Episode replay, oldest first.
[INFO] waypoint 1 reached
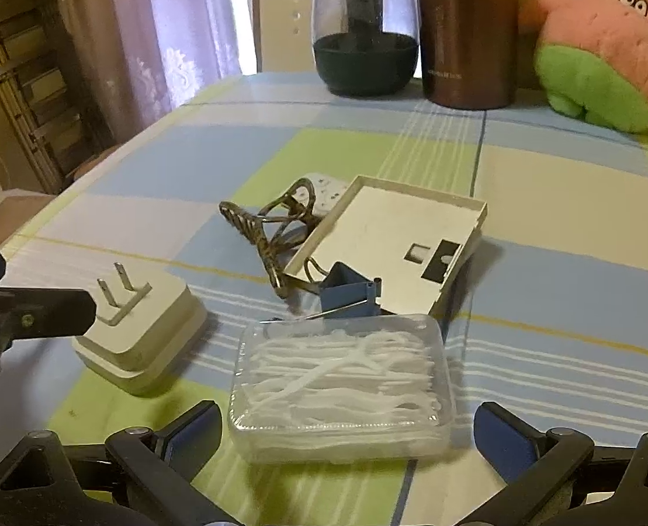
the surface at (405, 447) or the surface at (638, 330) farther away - the surface at (638, 330)
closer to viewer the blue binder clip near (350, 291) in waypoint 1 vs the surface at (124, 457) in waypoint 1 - the surface at (124, 457) in waypoint 1
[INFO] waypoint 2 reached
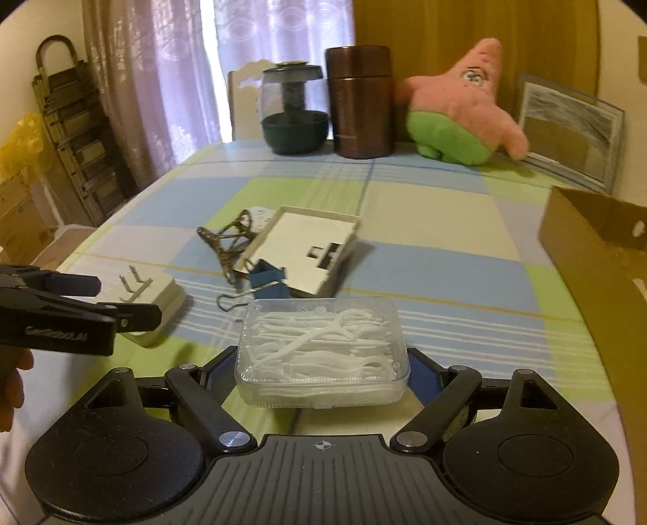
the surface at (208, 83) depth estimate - 123.5 centimetres
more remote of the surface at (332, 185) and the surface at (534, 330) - the surface at (332, 185)
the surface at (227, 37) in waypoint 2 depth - 106.7 centimetres
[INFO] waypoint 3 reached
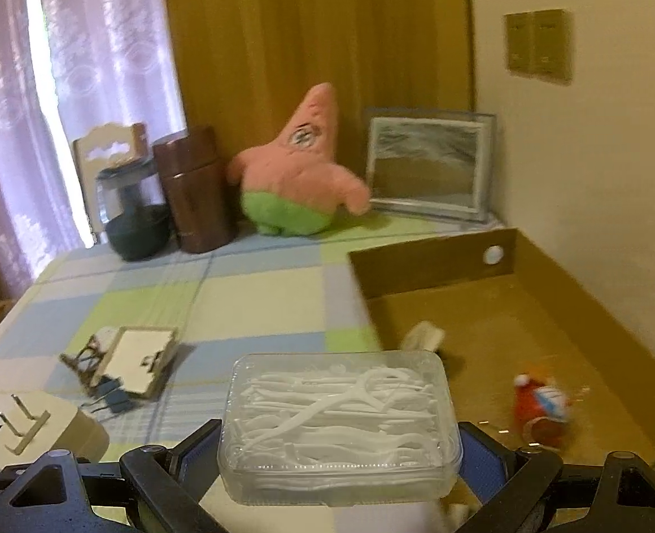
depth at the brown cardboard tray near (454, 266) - 48.5 centimetres
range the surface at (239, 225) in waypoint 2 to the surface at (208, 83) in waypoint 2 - 142.9 centimetres
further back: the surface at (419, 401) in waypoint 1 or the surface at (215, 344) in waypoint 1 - the surface at (215, 344) in waypoint 1
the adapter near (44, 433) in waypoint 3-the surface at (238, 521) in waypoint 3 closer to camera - the adapter near (44, 433) in waypoint 3
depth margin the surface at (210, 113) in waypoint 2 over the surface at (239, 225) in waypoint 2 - 106.0 centimetres
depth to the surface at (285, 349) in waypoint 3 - 43.2 centimetres
